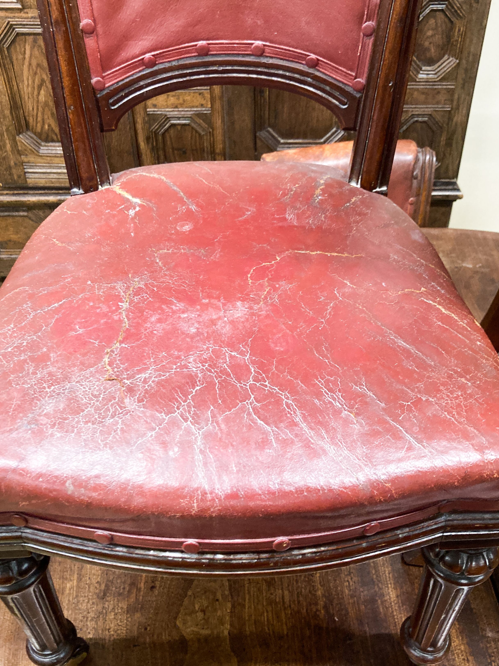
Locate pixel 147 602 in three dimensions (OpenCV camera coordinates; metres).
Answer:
(-0.14, 0.37, 0.87)

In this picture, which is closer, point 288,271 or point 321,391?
point 321,391

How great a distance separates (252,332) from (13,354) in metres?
0.23

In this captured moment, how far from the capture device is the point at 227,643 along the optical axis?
32.6 inches

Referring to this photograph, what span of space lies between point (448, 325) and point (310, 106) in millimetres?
993

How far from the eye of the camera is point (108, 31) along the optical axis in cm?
79

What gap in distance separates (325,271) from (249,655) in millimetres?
502

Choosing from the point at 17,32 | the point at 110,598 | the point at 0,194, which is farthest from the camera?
the point at 0,194

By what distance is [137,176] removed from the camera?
87 cm

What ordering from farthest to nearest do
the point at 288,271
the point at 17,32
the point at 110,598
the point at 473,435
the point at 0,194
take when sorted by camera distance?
1. the point at 0,194
2. the point at 17,32
3. the point at 110,598
4. the point at 288,271
5. the point at 473,435

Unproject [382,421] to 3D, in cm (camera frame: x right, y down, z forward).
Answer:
(11, 8, 55)

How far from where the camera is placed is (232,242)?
74cm

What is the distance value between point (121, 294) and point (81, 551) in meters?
0.26

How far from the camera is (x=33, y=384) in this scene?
0.58 metres

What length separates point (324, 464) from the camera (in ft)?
1.72

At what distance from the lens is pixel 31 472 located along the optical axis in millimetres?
526

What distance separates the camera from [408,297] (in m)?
0.68

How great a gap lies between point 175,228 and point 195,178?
123 mm

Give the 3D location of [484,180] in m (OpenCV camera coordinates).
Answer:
(0.69, -0.45, 1.87)

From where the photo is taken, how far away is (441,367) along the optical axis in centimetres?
60

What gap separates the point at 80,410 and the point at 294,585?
1.64ft

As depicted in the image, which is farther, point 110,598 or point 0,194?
point 0,194

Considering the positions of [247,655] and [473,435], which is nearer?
[473,435]
